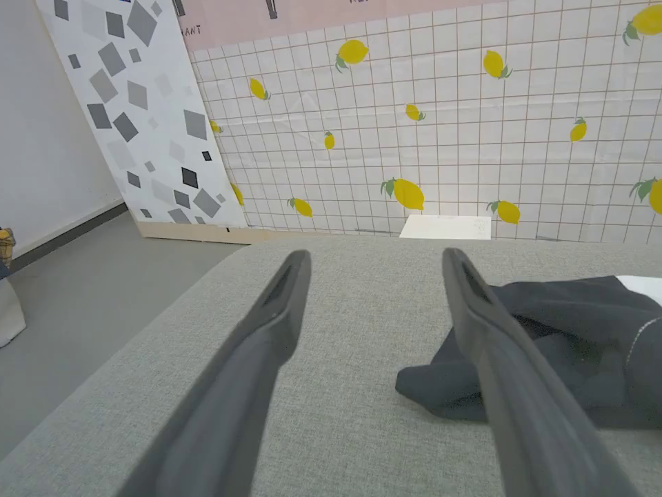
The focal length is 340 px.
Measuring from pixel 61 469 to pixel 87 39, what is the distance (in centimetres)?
129.4

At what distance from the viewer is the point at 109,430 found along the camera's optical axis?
273 mm

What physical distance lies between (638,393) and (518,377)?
0.534ft

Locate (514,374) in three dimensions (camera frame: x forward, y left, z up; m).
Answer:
(0.069, -0.039, -0.027)

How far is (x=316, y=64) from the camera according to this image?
84.9 centimetres

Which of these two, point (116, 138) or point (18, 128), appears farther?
point (18, 128)

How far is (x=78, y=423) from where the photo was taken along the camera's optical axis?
290 mm

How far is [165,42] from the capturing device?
981mm

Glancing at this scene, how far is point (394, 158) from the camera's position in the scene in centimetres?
90.2

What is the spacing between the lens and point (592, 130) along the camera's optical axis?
0.681m

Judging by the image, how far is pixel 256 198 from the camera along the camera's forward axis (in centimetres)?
117.1

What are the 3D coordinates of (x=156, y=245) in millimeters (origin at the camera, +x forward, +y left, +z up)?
(1500, 736, 16)

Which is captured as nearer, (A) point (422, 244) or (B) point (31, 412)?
(A) point (422, 244)

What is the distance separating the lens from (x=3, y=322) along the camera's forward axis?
1.068 metres

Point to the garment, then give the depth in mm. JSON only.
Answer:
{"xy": [569, 332], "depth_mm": 208}

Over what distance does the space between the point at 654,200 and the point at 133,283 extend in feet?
5.160

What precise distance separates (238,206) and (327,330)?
0.995 meters
